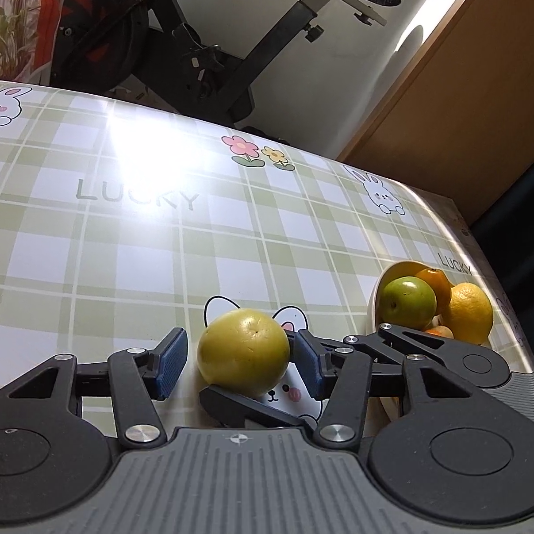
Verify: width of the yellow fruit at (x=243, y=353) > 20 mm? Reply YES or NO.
YES
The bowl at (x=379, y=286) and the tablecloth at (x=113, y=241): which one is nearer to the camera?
the tablecloth
